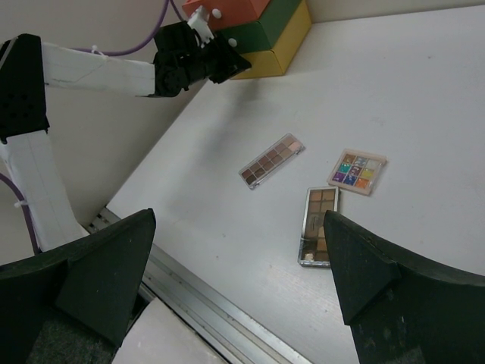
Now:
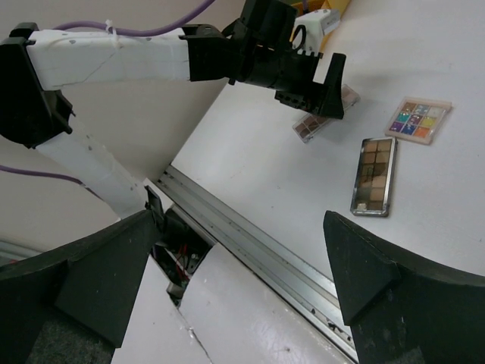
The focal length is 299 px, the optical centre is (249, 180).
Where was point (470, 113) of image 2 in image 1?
[402, 167]
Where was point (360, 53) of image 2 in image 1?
[301, 106]
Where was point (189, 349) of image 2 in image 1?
out of view
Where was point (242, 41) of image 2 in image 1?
moved
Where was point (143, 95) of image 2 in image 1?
[79, 132]
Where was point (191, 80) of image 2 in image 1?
moved
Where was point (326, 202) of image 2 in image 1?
[273, 251]
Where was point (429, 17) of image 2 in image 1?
[361, 79]
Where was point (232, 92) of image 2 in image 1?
[177, 133]
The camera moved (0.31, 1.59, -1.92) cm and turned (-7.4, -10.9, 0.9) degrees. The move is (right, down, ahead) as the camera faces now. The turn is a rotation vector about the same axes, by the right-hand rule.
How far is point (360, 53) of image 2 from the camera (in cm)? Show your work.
Same point in image 1: (301, 106)
Lens distortion: small
Without the rotation = (301, 106) rotated by (7.4, 10.9, -0.9) degrees = (365, 57)
Shift in x = 365 - 360 = 5 px, too small to triangulate
Depth by eye ≈ 59.2 cm
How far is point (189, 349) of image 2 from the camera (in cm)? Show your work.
Same point in image 1: out of view, so can't triangulate
Depth by eye ≈ 50.8 cm
